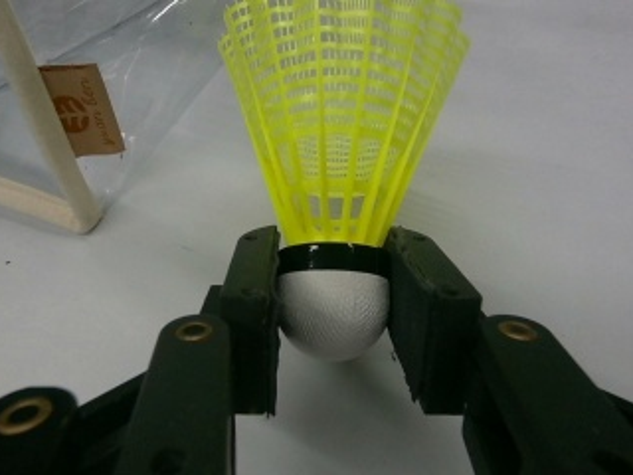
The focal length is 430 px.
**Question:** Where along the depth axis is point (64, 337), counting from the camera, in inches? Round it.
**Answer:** I'd estimate 5 in.

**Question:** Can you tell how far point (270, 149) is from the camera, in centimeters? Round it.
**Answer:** I'd estimate 9 cm.

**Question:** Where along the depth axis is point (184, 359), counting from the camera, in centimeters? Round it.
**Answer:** I'd estimate 6 cm.

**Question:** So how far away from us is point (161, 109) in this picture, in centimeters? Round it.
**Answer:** Close to 19 cm.

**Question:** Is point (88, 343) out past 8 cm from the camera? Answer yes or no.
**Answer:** yes

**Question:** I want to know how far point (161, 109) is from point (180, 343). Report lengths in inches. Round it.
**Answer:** Best guess: 6 in.

